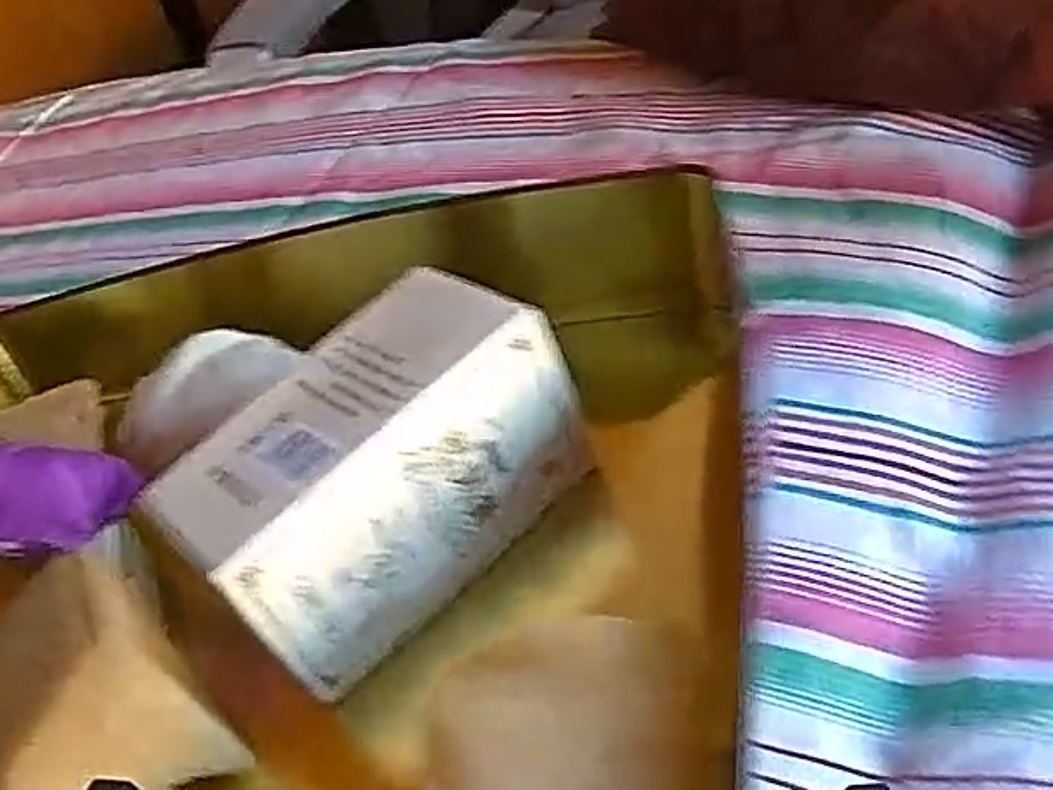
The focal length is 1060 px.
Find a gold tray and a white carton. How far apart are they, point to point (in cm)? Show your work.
Gold tray: pixel (671, 265), depth ~ 30.4 cm
White carton: pixel (387, 475), depth ~ 23.6 cm
Offset in the image plane ~ 10.0 cm
Depth offset = 30.4 - 23.6 = 6.8 cm
Straight-line distance = sqrt(offset in the image plane**2 + depth offset**2) = sqrt(10.0**2 + 6.8**2) = 12.1 cm
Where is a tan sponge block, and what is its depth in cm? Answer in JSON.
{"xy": [578, 782], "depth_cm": 18.1}
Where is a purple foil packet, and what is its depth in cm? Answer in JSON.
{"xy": [11, 489], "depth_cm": 25.0}
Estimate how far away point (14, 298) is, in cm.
48.7
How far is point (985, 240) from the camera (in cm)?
31.6
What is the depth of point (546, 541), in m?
0.28
